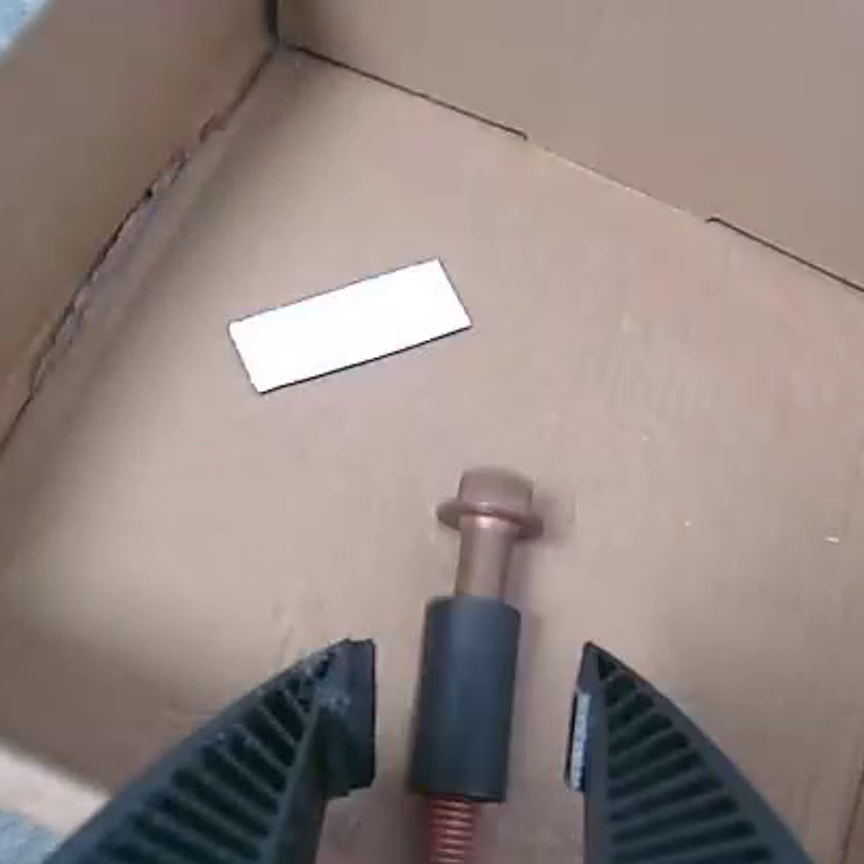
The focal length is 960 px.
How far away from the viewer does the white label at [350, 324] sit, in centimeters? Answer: 20.9cm
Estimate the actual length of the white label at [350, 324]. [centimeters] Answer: 5.1cm
